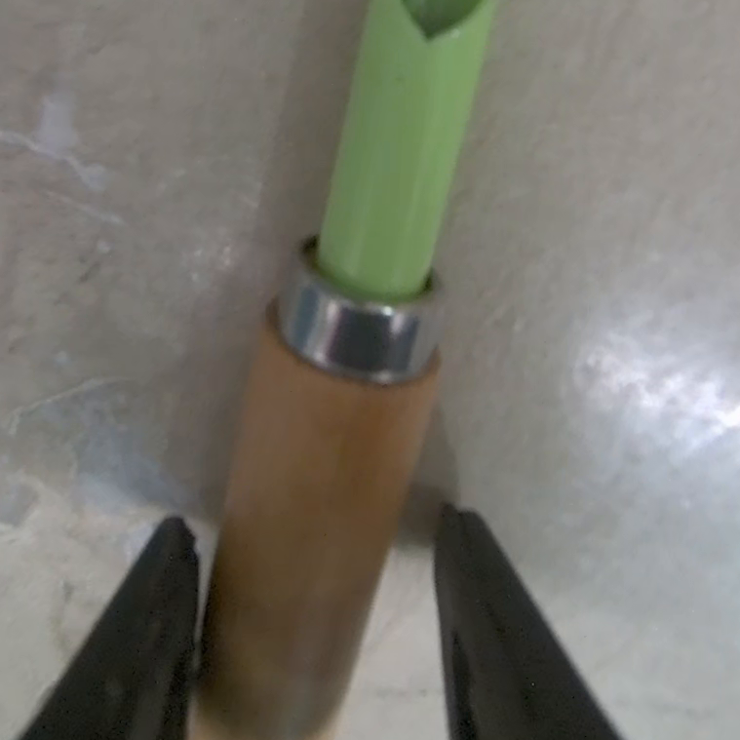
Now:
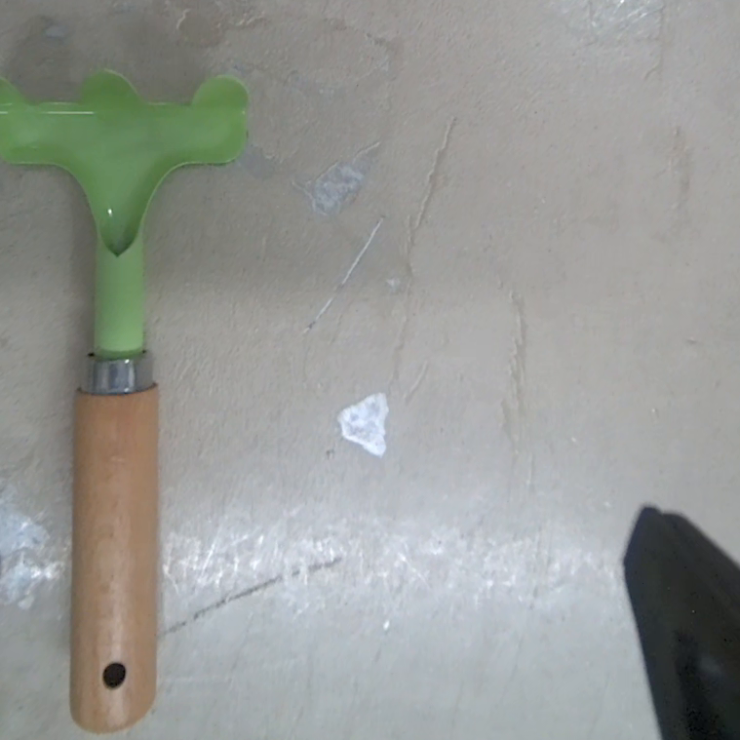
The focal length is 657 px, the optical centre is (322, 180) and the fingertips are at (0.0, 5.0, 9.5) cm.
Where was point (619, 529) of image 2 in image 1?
out of view
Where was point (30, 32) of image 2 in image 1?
out of view
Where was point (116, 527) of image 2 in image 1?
[297, 636]
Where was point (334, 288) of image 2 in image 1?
out of view
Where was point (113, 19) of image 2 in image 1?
out of view
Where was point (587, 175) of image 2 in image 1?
out of view
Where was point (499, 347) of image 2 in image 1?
out of view
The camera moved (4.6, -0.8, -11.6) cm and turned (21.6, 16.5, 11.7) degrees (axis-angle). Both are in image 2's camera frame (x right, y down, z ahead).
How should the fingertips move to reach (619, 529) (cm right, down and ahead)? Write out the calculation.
Match in image 1: out of view, so can't triangulate
Depth by eye ≈ 21.3 cm
Right of the camera ≈ 9.7 cm
Down from the camera ≈ 10.7 cm
Offset = (right, down, depth) − fingertips = (9.7, 10.7, 21.3) − (0.0, 5.0, 9.5) = (9.7, 5.7, 11.8) cm
If I closed now, would that point be between the fingertips? no
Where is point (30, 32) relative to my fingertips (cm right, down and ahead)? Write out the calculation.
Match in image 1: out of view, so can't triangulate
Depth by eye ≈ 19.6 cm
Right of the camera ≈ -8.7 cm
Down from the camera ≈ -4.1 cm
Offset = (right, down, depth) − fingertips = (-8.7, -4.1, 19.6) − (0.0, 5.0, 9.5) = (-8.7, -9.1, 10.1) cm
If I closed now, would that point be between the fingertips? no
